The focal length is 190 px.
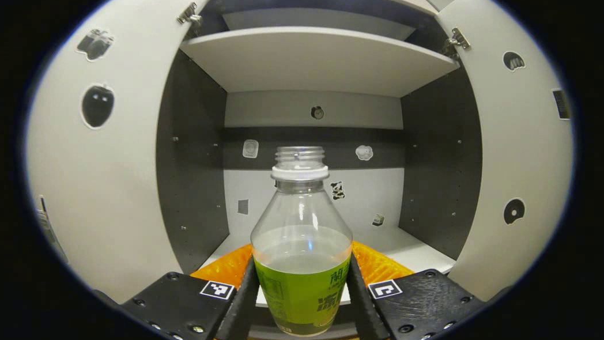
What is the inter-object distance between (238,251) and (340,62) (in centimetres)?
34.4

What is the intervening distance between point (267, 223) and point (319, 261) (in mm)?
38

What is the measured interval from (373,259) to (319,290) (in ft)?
0.14

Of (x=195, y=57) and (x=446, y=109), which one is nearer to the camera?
(x=195, y=57)

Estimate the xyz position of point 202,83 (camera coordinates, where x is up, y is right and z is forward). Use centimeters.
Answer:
(18.0, -18.9, 27.3)

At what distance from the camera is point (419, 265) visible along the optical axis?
9.84 inches

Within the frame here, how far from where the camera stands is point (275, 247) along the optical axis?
3.54 inches

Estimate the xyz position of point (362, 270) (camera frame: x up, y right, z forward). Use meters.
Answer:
(-0.069, 0.036, 0.091)

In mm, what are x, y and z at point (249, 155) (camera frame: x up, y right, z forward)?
(38, -123, 420)

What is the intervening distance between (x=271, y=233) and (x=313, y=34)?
273mm

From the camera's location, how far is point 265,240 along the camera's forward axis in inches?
3.72

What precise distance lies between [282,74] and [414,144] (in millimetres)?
362

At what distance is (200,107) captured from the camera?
11.20 inches

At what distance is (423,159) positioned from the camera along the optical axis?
36.3cm

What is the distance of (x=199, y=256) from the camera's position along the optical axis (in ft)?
0.87

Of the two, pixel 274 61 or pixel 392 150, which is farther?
pixel 392 150

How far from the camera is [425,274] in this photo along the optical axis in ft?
0.21

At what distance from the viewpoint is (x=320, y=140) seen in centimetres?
42.7

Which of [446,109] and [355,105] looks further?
[355,105]

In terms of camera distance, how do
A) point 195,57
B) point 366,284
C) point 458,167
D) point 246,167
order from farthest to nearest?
1. point 246,167
2. point 458,167
3. point 195,57
4. point 366,284

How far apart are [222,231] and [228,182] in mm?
139

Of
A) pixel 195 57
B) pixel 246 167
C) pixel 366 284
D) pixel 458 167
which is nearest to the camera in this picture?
pixel 366 284

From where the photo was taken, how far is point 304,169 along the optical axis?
0.317 ft
